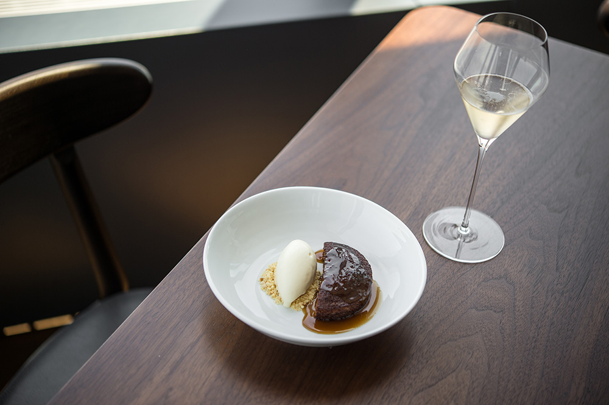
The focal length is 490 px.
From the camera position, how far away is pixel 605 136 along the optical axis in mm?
826

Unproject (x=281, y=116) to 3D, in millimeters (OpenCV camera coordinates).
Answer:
(-81, -298, 1690)

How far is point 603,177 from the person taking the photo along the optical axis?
750 mm

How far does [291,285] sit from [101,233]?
56cm

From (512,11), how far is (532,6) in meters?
0.13

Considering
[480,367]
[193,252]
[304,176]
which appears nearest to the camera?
[480,367]

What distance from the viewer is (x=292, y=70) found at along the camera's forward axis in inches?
63.9

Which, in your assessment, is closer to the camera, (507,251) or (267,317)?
(267,317)

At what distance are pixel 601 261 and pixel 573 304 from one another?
10 centimetres

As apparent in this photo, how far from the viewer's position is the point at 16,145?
76cm

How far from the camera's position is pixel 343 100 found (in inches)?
34.8

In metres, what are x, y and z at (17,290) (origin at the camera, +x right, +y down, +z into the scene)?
(-0.88, 0.27, 1.50)

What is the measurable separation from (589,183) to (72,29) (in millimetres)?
1326

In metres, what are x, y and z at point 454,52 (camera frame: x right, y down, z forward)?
(0.31, -0.31, 1.01)

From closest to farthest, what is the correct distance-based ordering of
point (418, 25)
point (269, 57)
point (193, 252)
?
point (193, 252) → point (418, 25) → point (269, 57)

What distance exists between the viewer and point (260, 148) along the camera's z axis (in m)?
1.72

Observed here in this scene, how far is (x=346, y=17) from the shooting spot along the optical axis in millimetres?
1558

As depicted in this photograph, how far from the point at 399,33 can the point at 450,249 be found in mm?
603

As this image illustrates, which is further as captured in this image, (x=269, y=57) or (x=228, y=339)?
(x=269, y=57)

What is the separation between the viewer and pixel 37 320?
159 centimetres

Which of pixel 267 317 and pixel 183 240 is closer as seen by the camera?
pixel 267 317

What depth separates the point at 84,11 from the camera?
4.76 ft

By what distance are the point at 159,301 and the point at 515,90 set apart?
48 centimetres
